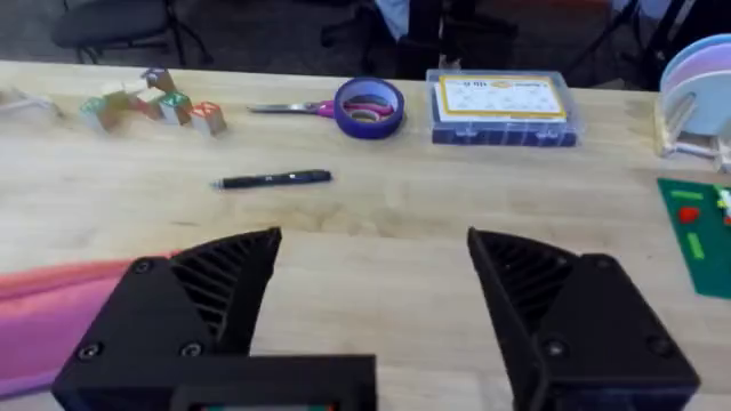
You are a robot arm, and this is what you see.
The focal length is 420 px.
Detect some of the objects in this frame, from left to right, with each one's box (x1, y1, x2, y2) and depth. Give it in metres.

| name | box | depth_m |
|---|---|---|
| pink fabric | [0, 260, 131, 396] | 0.310 |
| black chair | [51, 0, 212, 66] | 1.771 |
| wooden letter block | [80, 97, 117, 134] | 0.559 |
| wooden letter block | [102, 82, 129, 110] | 0.589 |
| wooden letter block | [135, 88, 166, 120] | 0.574 |
| wooden letter block | [142, 68, 176, 92] | 0.625 |
| wooden letter block | [160, 91, 192, 124] | 0.568 |
| wooden letter block | [191, 102, 226, 136] | 0.551 |
| black pen | [211, 169, 331, 190] | 0.508 |
| pink scissors | [248, 100, 394, 121] | 0.596 |
| black chair | [320, 0, 517, 79] | 1.432 |
| purple tape roll | [334, 78, 404, 139] | 0.553 |
| clear plastic box | [426, 70, 585, 147] | 0.536 |
| pastel plate | [660, 34, 731, 88] | 0.518 |
| pastel plate | [660, 43, 731, 92] | 0.498 |
| pastel plate | [661, 70, 731, 136] | 0.498 |
| red toy brick | [678, 207, 700, 224] | 0.463 |

